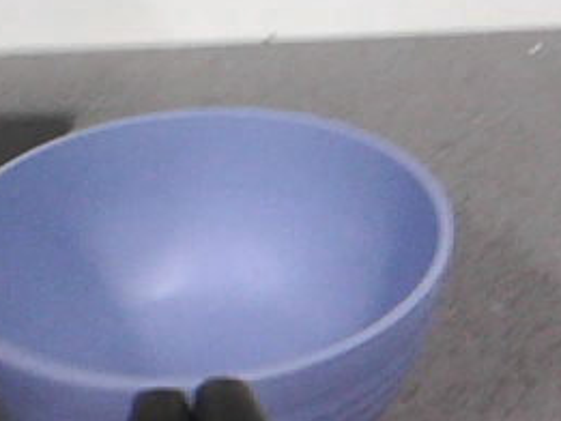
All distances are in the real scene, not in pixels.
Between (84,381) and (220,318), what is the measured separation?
12.5 cm

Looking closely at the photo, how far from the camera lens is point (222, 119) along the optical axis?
373 millimetres

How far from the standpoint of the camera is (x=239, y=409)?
106 millimetres

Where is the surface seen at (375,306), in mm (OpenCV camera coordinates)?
(29, 29, 328)

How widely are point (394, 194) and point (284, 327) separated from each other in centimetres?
6.3

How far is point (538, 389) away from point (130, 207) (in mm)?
151

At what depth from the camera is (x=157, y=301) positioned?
1.222 feet

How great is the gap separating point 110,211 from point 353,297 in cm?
9.2

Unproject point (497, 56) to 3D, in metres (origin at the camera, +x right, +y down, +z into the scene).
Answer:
(0.117, -0.084, 0.581)

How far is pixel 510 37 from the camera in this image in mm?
602

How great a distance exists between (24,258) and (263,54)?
282 mm

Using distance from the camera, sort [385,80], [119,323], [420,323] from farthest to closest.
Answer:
1. [385,80]
2. [119,323]
3. [420,323]

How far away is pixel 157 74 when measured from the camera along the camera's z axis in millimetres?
579

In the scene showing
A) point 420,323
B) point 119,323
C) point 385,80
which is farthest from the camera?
point 385,80

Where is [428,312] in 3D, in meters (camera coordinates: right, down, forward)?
(0.039, 0.027, 0.281)

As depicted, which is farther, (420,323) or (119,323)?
(119,323)

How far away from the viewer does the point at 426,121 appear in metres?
0.517

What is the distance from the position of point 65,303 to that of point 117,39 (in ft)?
0.965

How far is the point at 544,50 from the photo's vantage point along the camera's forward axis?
0.585 m

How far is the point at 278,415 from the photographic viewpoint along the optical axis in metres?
0.254

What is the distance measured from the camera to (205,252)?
379mm
